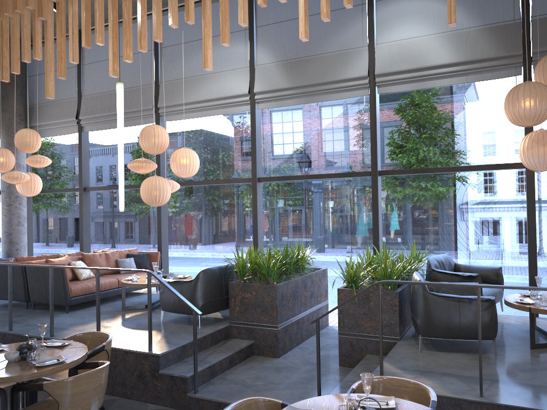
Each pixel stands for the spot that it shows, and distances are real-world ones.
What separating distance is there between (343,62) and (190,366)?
4.99m

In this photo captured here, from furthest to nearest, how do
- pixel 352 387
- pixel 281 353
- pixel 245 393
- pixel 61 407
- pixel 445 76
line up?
1. pixel 445 76
2. pixel 281 353
3. pixel 245 393
4. pixel 61 407
5. pixel 352 387

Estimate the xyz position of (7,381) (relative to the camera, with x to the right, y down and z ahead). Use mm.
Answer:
(-2051, 1360, 3650)

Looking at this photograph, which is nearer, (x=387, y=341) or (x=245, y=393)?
(x=245, y=393)

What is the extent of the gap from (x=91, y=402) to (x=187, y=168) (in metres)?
4.20

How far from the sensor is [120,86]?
12.3ft

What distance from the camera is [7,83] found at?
10237mm

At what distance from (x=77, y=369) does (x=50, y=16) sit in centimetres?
469

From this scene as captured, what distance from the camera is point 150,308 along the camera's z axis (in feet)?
16.4

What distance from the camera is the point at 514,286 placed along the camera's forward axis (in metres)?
3.52

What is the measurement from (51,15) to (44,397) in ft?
15.8

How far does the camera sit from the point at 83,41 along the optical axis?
6.01 meters

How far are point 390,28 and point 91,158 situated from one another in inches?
1231

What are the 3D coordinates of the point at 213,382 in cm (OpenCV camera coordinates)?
(-63, 189, 504)

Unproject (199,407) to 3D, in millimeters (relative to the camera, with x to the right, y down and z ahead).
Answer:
(-731, 1998, 4680)

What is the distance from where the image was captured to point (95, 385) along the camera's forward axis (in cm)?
378

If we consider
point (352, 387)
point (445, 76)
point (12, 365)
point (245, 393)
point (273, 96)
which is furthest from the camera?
point (273, 96)

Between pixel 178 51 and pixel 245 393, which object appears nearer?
pixel 245 393

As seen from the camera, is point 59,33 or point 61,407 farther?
point 59,33

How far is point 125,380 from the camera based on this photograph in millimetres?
5109

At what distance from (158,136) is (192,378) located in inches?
154

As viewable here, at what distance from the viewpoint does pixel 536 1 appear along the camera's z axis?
6.23 metres

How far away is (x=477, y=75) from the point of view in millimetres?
6548
